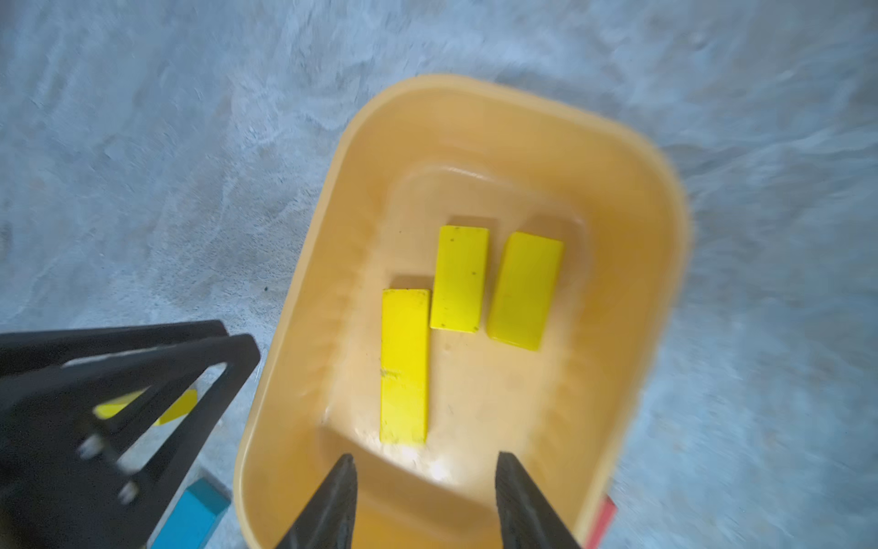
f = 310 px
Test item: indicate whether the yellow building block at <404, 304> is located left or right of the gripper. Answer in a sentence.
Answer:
Horizontally, the yellow building block at <404, 304> is offset from the gripper to the left.
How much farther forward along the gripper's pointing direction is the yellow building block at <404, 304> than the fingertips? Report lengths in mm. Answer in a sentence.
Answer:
Counting only the direction the gripper points, the yellow building block at <404, 304> is ahead of the jaw tips by 105 mm.
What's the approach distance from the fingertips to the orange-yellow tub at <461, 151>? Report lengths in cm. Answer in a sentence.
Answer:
The orange-yellow tub at <461, 151> lies ahead of the gripper tips, along the gripper axis, by 13.9 cm.
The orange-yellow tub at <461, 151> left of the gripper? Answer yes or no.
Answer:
no
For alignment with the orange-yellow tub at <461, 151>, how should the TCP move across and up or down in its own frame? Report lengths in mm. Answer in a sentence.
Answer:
To line the gripper up with the orange-yellow tub at <461, 151> in its own frame, it should move 18 mm right and 72 mm up.
